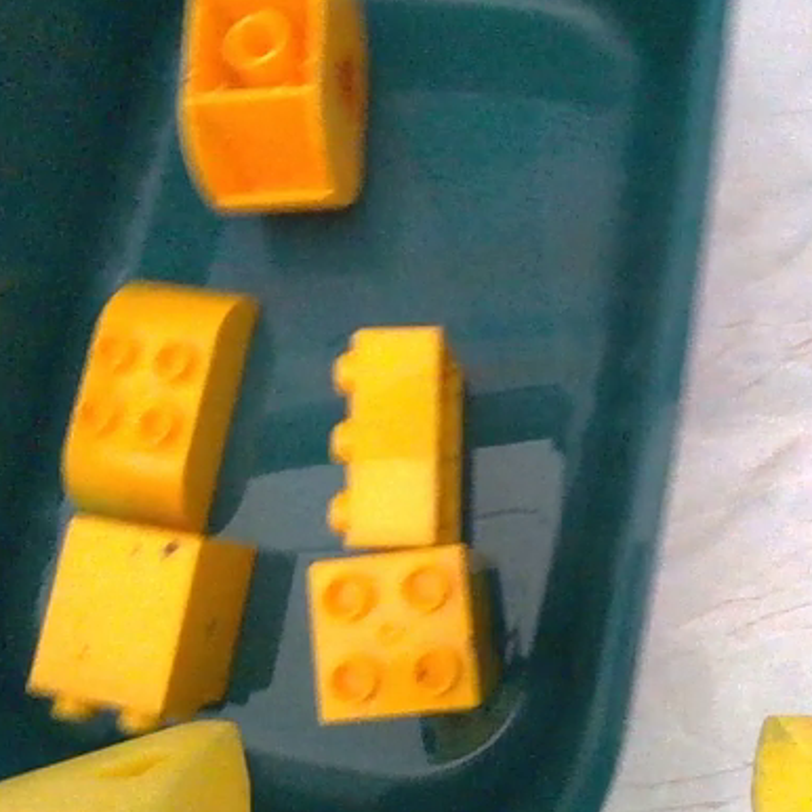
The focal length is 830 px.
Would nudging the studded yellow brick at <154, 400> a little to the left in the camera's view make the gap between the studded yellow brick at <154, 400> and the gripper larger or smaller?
Larger.
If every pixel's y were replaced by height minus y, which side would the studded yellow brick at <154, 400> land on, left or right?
Left.
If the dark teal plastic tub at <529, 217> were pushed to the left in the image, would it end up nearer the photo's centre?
Yes.
